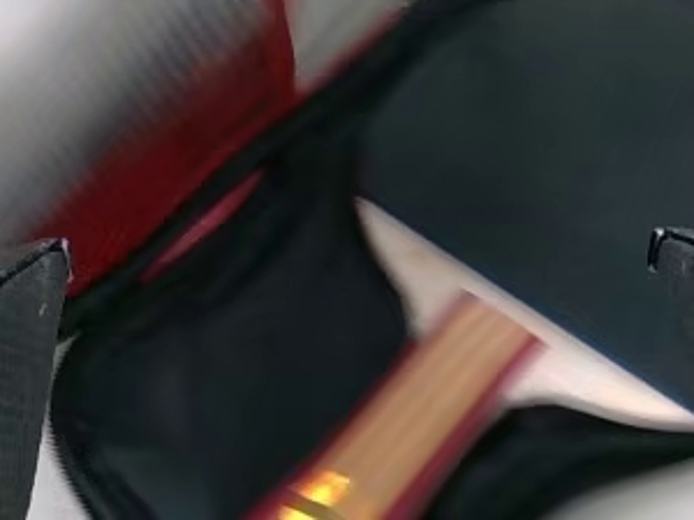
> what is distance of the spot at (567, 299) to the camera
Report lengths in inches.
10.3 inches
> What's the camera depth reading for the spot at (463, 366)? Report lengths in inches.
9.8 inches
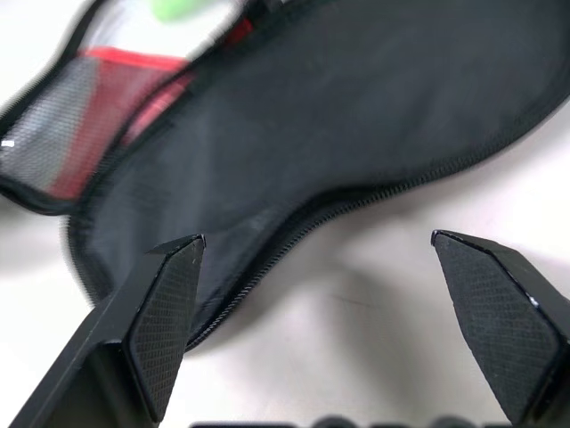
> what is distance of the spot at (423, 127) to the camera
Report lengths in inches.
5.5 inches
> What's the camera depth reading for the spot at (75, 204)? Report lengths in inches.
7.3 inches
